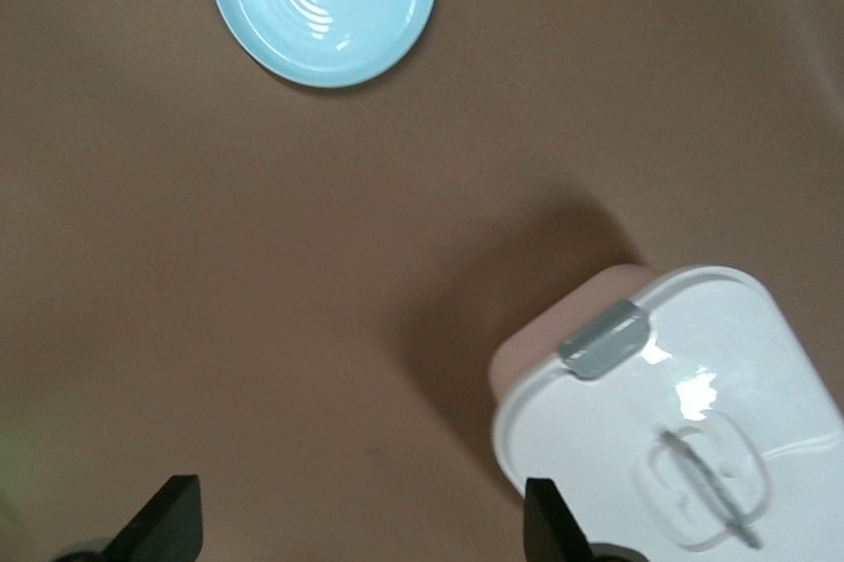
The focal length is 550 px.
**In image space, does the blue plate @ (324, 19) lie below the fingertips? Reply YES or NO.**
NO

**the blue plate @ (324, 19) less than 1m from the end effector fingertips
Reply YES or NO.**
YES

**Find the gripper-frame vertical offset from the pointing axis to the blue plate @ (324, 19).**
up 0.275m

